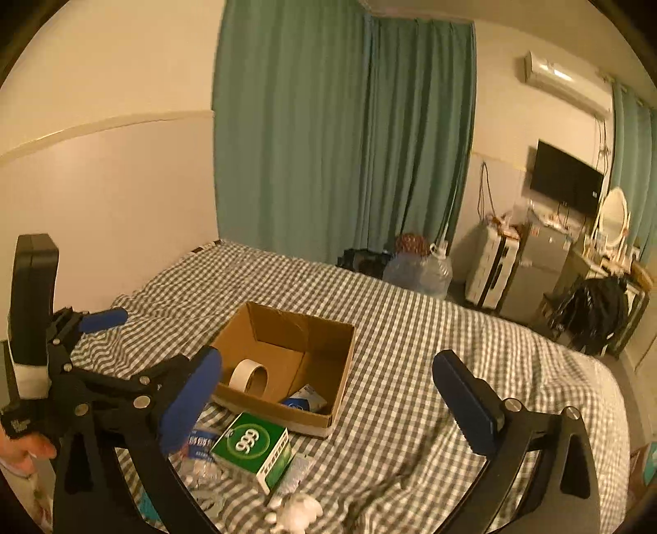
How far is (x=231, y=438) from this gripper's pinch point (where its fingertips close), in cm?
26.9

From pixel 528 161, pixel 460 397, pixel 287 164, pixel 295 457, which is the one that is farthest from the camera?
pixel 528 161

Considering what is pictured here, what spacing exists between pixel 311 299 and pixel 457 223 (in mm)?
1824

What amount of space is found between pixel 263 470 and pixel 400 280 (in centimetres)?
168.0

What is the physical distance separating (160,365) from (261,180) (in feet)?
3.682

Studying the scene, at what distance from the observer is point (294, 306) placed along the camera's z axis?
0.612m

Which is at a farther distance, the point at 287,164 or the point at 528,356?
the point at 287,164

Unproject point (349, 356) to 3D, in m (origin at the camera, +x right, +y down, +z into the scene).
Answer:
(0.034, 0.131, 0.395)

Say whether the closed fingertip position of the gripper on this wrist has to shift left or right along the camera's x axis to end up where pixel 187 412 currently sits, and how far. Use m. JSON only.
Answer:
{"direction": "left", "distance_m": 0.050}

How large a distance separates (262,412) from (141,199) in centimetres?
64.6

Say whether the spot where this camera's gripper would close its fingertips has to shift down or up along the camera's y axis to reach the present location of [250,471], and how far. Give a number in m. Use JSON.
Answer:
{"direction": "down", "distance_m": 0.201}

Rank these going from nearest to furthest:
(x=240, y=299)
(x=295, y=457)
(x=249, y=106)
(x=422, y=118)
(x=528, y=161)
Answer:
(x=295, y=457) → (x=240, y=299) → (x=249, y=106) → (x=528, y=161) → (x=422, y=118)

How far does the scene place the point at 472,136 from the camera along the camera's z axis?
1.585m

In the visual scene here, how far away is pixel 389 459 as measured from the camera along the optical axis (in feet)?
1.034

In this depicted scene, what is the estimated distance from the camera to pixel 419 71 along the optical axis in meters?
1.538

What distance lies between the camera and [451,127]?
1663mm

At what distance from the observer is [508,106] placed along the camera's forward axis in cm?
129.5

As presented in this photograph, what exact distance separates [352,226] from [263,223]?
1.277 m

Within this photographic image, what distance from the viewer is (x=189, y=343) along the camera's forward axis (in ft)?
1.597

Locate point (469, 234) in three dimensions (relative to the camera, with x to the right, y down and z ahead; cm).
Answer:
(120.8, -35.3, 192.0)

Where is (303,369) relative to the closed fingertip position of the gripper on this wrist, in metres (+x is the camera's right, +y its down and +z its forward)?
(-0.050, 0.146, 0.340)

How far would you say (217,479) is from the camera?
25.6 cm

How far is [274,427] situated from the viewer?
0.988 feet

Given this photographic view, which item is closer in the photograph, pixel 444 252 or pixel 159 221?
pixel 159 221

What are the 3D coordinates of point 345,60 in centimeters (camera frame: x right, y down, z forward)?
(12.7, -155.7, 134.3)

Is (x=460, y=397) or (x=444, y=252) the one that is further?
(x=444, y=252)

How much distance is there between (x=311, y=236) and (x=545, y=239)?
1.685m
